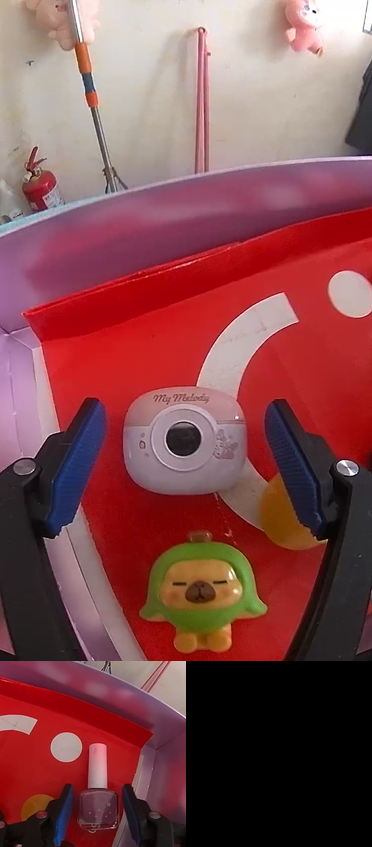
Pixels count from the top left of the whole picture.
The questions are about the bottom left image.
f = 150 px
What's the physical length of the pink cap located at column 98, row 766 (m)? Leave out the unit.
0.040
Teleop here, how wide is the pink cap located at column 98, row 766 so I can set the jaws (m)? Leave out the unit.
0.016
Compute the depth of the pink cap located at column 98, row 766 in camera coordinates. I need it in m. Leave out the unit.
0.126
